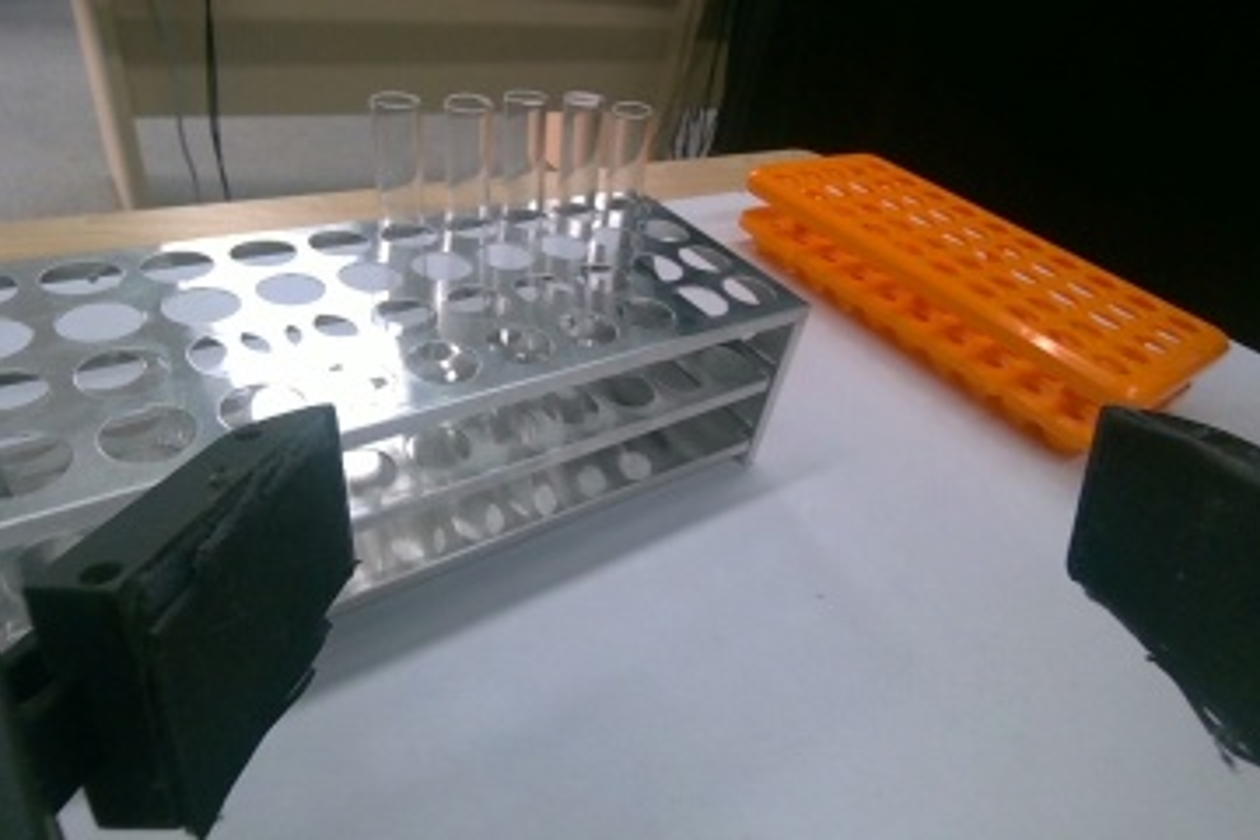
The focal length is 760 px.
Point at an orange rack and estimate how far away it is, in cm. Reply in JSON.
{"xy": [1058, 341], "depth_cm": 34.5}
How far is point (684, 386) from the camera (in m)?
0.260
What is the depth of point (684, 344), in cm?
23.7
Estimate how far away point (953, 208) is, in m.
0.461
